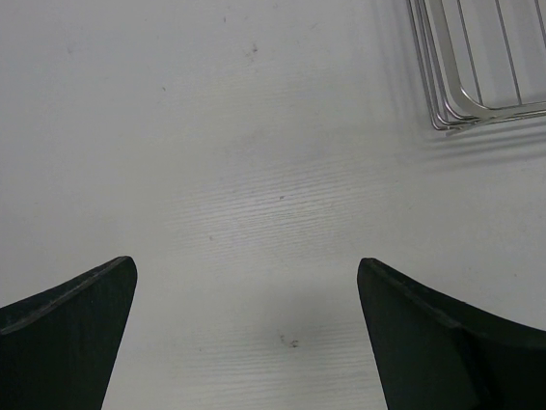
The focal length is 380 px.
Prompt: Out of pixel 396,409 and pixel 167,233, which is closer in?
Response: pixel 396,409

Prompt: Would you say pixel 286,267 lies more than 50 cm from where the camera is? (yes/no)
Response: no

Prompt: Looking at this photo, is pixel 424,325 or pixel 303,10 farther from where the picture was taken?
Response: pixel 303,10

Prompt: the camera and pixel 268,260 more than 20 cm apart? (yes/no)
Response: yes

Prompt: Give the depth of pixel 539,160 relative to the camera.
Response: ~32.7 cm

